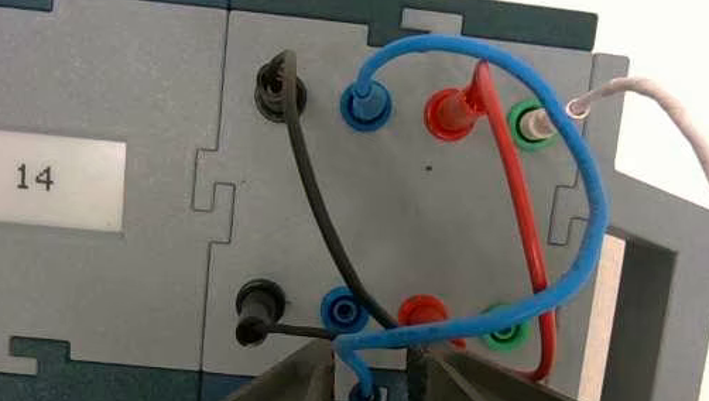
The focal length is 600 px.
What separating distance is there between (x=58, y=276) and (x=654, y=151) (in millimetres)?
184

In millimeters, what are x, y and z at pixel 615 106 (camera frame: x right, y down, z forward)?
(72, -26, 172)

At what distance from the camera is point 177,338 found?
166 mm

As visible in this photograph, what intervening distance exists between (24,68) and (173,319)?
7.8 centimetres

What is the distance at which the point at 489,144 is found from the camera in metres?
0.170

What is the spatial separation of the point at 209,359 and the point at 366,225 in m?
0.059

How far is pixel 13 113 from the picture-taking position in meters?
0.160

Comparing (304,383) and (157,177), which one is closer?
(304,383)

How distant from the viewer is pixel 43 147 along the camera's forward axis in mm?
161

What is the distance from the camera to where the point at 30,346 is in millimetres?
162

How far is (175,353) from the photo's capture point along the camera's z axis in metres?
0.166

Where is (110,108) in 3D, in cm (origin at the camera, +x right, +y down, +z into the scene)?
(-6.6, -2.5, 16.2)

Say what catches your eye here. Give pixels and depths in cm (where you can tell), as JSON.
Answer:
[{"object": "white display", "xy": [31, 180], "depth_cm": 16.1}, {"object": "grey socket panel", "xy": [117, 280], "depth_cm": 16.4}, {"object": "blue wire", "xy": [598, 199]}]

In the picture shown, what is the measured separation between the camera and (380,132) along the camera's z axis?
0.549 ft

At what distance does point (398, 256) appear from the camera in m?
0.169

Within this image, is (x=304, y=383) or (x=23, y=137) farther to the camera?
(x=23, y=137)

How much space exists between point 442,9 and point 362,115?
1.45 inches
